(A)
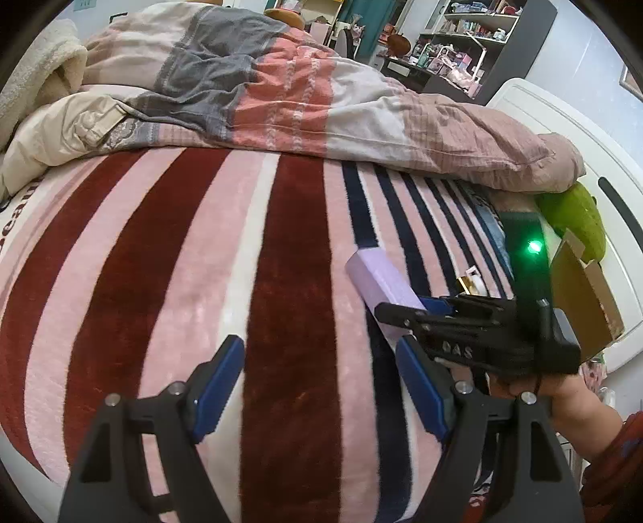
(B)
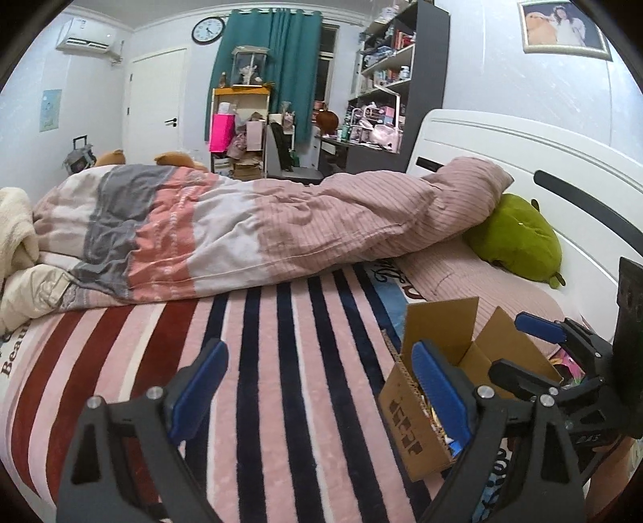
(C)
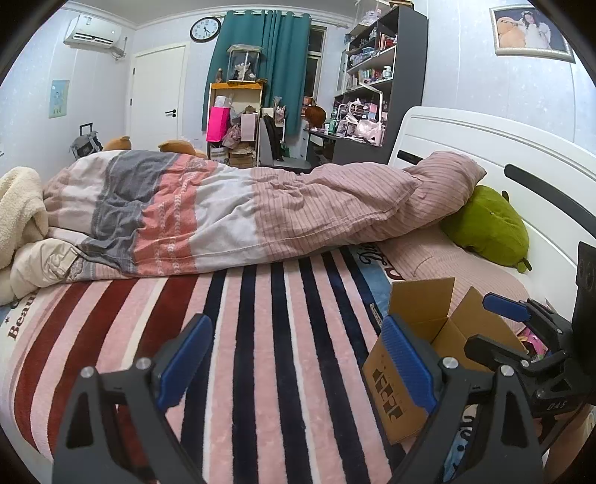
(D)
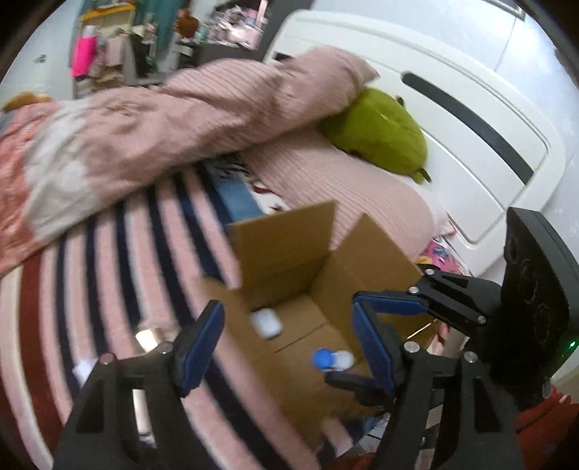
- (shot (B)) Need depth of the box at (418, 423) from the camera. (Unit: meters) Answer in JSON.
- {"result_m": 0.221}
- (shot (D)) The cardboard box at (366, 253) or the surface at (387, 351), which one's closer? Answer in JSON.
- {"result": "surface at (387, 351)"}
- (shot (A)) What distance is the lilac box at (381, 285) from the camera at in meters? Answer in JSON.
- {"result_m": 0.219}
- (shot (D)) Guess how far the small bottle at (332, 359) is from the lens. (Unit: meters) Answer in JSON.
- {"result_m": 0.272}
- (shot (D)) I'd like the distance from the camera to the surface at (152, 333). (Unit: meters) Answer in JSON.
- {"result_m": 0.216}
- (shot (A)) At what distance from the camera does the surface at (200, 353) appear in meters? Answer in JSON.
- {"result_m": 0.159}
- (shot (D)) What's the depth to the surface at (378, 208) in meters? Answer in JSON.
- {"result_m": 0.403}
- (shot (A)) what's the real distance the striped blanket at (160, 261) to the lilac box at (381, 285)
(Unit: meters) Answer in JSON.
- {"result_m": 0.204}
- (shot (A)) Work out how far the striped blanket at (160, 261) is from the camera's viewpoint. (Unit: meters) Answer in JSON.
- {"result_m": 0.189}
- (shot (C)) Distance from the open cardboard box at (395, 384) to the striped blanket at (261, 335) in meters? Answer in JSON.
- {"result_m": 0.237}
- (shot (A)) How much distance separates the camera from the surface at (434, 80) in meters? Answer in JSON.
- {"result_m": 0.956}
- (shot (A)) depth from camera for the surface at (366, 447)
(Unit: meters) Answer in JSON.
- {"result_m": 0.153}
